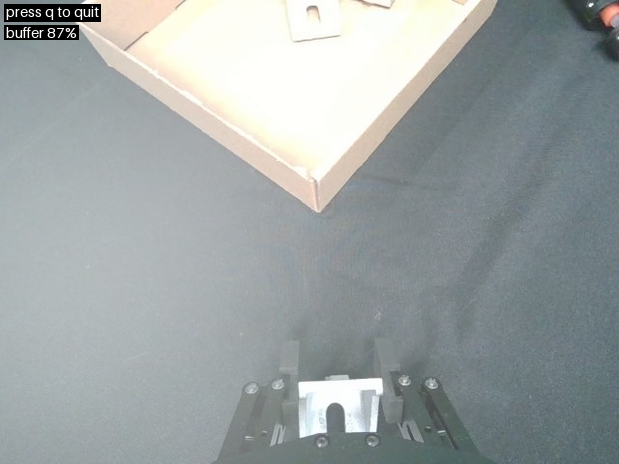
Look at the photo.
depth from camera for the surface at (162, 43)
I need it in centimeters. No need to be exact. I'd estimate 28 centimetres.
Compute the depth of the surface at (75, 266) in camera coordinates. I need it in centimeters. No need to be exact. It's about 22 centimetres away.
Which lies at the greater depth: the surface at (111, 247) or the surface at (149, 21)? It's the surface at (149, 21).
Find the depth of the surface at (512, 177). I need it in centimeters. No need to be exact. Depth: 23 centimetres.
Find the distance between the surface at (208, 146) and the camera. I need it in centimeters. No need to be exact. Approximately 25 centimetres.
